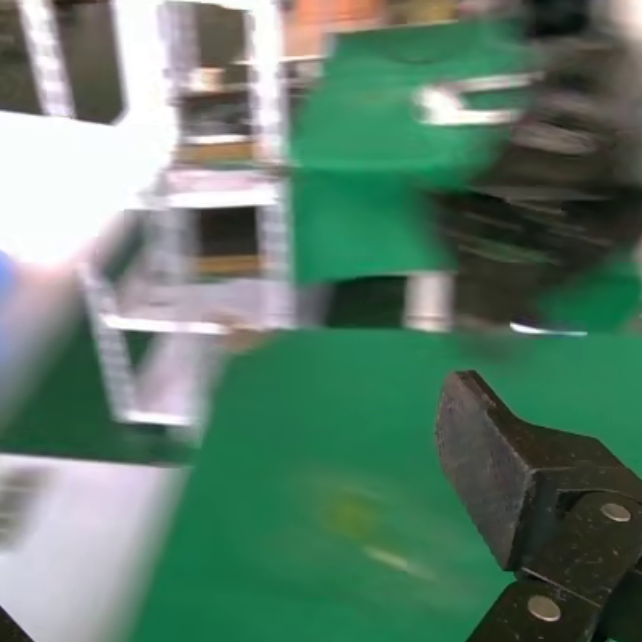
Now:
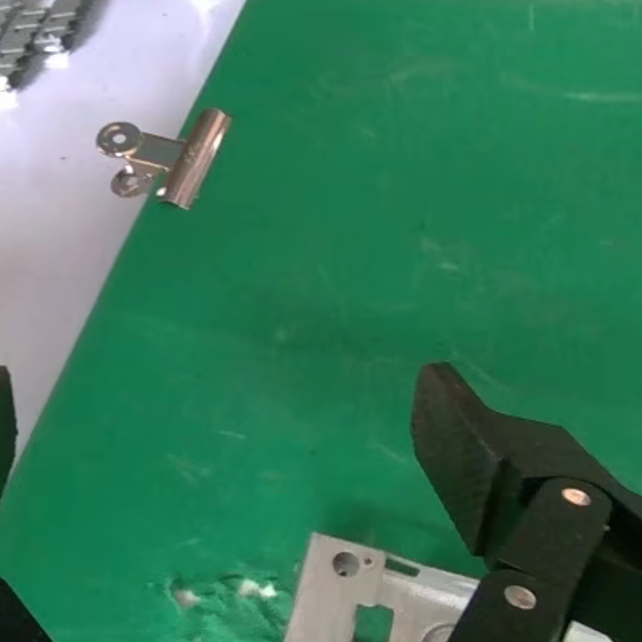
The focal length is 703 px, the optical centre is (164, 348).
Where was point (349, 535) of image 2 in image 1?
out of view
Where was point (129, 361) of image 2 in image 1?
out of view
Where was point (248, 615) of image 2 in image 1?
out of view
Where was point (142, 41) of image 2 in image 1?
[126, 545]
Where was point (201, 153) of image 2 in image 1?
out of view
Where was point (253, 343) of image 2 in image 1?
out of view
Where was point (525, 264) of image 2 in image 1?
out of view
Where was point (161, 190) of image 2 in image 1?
out of view
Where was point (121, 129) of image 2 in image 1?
out of view
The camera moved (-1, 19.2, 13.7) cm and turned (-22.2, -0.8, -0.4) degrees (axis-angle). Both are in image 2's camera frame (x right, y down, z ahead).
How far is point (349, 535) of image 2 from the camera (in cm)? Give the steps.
In image 1: out of view, so can't triangulate
Depth by eye ≈ 24.2 cm
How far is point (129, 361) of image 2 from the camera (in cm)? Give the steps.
In image 1: out of view, so can't triangulate
Depth by eye ≈ 29.9 cm
